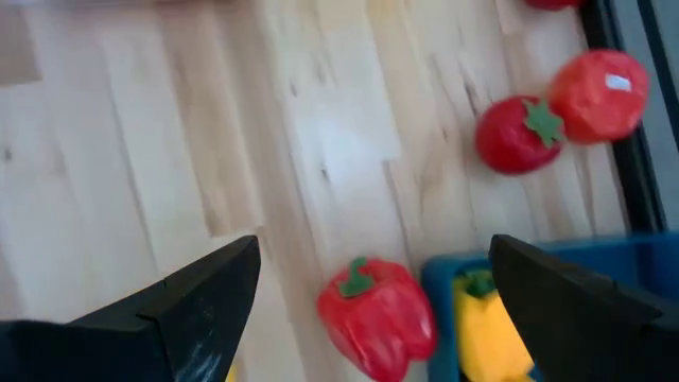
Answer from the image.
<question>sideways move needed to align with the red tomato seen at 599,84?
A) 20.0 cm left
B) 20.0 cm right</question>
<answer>B)</answer>
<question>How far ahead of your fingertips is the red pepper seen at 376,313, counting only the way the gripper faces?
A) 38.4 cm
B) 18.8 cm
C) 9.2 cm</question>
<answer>C)</answer>
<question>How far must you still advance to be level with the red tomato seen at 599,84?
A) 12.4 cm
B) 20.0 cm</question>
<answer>B)</answer>
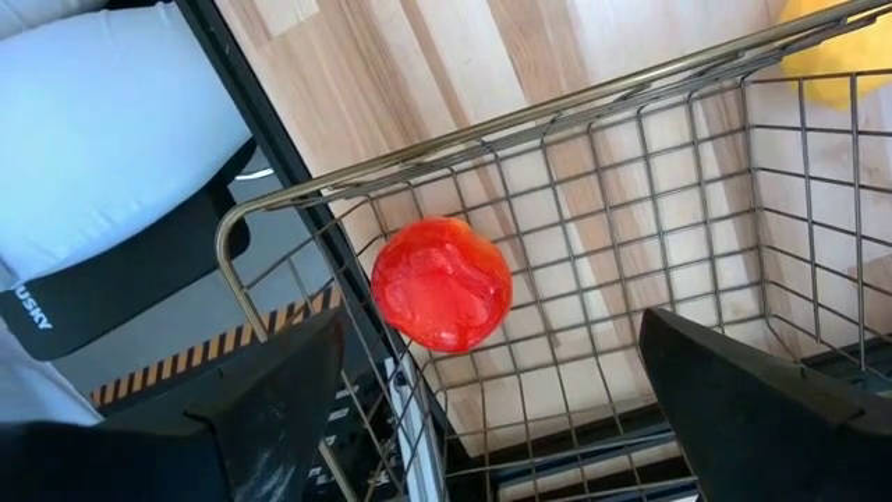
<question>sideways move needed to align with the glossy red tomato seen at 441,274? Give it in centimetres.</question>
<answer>1.6 cm left</answer>
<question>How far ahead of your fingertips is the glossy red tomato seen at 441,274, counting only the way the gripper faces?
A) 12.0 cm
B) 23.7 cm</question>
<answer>A)</answer>
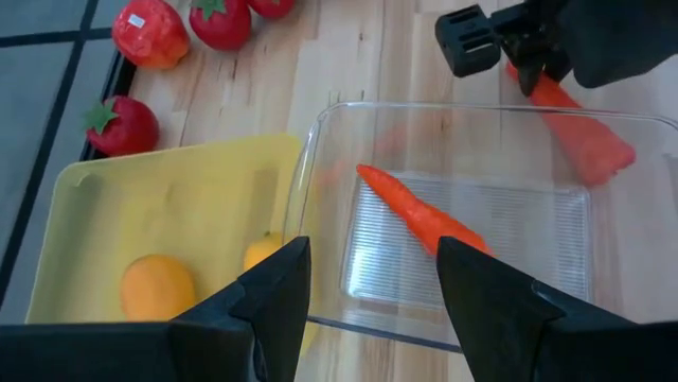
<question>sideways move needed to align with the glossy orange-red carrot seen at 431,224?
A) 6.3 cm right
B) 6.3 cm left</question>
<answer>A)</answer>
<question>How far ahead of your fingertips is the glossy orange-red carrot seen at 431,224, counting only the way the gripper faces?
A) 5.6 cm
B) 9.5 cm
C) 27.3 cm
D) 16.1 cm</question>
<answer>D)</answer>
